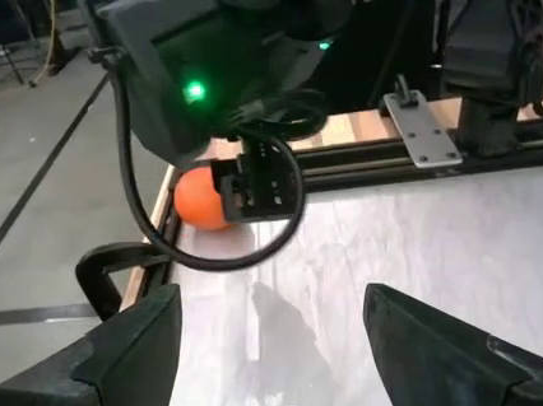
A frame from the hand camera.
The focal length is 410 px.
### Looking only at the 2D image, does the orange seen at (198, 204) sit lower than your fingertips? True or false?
false

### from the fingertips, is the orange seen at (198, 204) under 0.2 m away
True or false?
false

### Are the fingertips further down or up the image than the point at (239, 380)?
up

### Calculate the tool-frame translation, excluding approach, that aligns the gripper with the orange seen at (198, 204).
left 0.050 m, down 0.066 m

